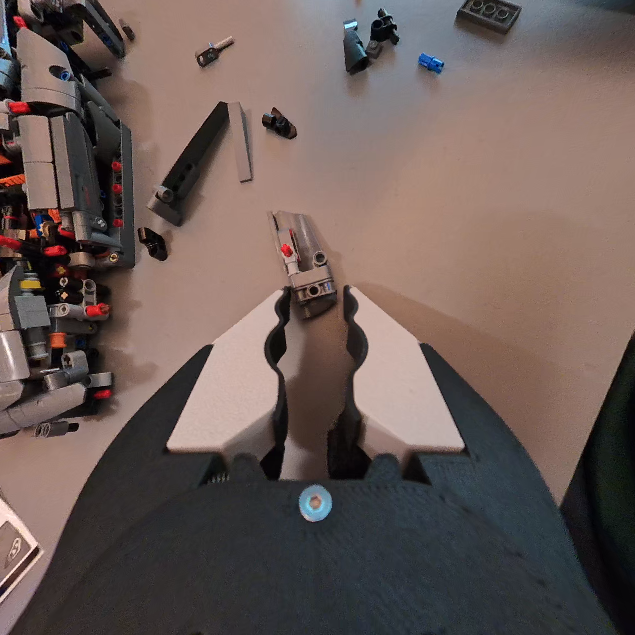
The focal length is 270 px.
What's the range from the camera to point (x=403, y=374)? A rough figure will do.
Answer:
8 cm.
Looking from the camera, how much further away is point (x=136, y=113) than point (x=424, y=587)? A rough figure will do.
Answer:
15 cm.
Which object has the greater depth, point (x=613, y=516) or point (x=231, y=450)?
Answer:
Point (x=613, y=516).
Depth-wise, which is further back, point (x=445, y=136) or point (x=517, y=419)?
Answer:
Point (x=445, y=136).
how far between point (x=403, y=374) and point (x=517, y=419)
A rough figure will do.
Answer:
10 cm.
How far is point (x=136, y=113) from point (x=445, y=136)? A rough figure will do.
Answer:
21 cm.
